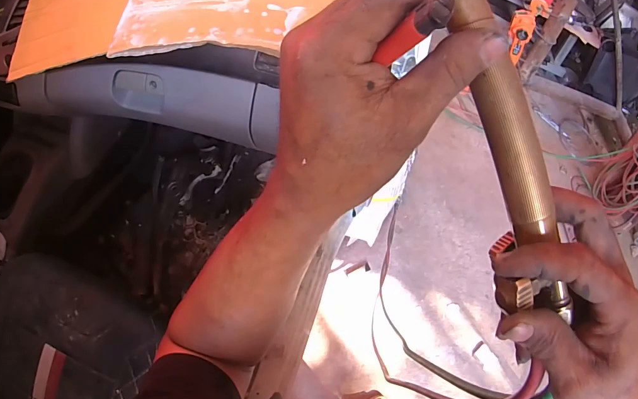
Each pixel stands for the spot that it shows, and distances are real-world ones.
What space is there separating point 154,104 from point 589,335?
2.088ft

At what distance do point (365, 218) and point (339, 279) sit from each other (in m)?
0.325

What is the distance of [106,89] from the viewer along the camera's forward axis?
55.8 centimetres

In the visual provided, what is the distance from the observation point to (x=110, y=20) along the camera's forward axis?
0.411m

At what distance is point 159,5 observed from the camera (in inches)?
16.16

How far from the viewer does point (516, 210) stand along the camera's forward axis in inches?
6.99

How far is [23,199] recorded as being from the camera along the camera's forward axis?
0.689m

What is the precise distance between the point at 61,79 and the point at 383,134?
2.068ft

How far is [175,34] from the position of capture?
38.4cm

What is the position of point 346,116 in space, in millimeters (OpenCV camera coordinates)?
(12, -35, 160)

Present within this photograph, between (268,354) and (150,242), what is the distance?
406mm

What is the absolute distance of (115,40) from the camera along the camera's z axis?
15.67 inches

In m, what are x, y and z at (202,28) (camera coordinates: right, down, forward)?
(-0.129, -0.192, 0.387)

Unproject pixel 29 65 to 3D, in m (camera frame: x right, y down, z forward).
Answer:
(-0.403, -0.188, 0.403)

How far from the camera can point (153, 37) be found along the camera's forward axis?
1.266 feet

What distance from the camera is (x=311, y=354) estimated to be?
144.0 cm
